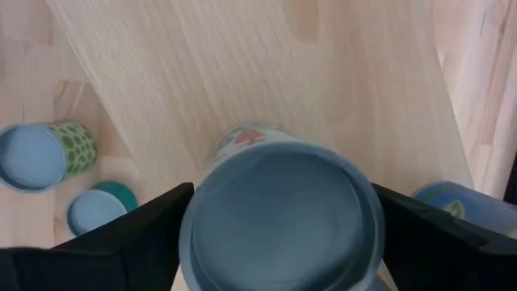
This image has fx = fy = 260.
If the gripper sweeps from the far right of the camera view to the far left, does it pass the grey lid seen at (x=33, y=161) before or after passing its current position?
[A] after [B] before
A
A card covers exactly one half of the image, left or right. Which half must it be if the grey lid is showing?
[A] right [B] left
A
